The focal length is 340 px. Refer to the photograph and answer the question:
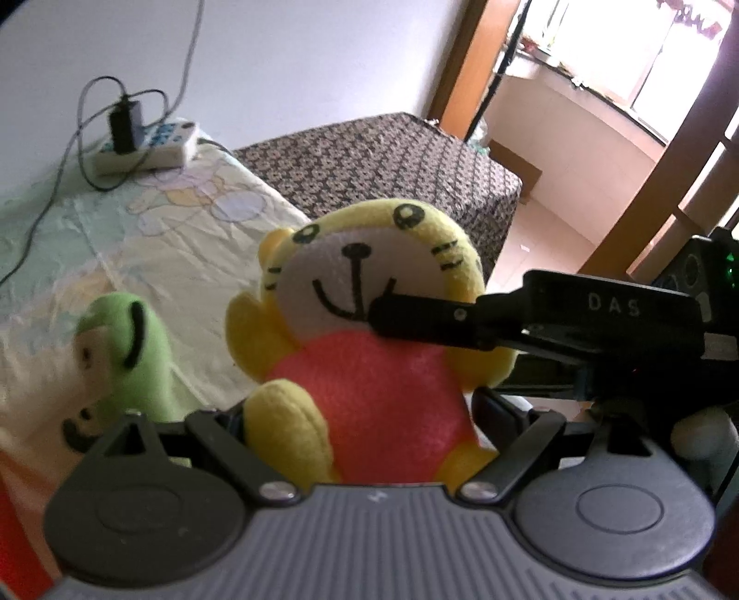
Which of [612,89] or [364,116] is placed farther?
[612,89]

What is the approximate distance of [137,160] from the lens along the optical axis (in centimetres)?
33.8

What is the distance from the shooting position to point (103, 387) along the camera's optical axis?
144 millimetres

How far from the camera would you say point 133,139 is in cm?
31.4

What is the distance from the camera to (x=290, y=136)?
0.72m

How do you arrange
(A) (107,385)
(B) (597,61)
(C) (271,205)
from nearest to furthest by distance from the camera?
(A) (107,385) → (C) (271,205) → (B) (597,61)

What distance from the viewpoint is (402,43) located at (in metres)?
0.74

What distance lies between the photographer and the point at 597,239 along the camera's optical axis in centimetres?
202.0

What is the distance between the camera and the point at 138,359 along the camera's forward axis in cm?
15.5

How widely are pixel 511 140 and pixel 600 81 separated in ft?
2.57

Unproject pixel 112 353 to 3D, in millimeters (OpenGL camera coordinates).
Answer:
(-155, -27, -151)

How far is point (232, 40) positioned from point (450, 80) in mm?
835

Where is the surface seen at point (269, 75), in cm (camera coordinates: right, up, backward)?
(-23.2, 47.5, -55.6)

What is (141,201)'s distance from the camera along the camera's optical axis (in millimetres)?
322

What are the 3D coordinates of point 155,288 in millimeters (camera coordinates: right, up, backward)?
(-206, 17, -262)

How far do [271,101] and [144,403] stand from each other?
2.238 feet

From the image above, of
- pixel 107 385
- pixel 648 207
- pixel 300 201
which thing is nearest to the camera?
pixel 107 385

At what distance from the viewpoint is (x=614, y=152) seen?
1604 millimetres

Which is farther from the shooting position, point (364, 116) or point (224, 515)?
point (364, 116)

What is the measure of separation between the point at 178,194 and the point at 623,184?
2322 millimetres

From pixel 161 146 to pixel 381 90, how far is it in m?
0.70

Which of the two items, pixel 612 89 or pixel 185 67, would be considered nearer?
pixel 185 67

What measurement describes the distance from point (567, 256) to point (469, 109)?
1213 millimetres
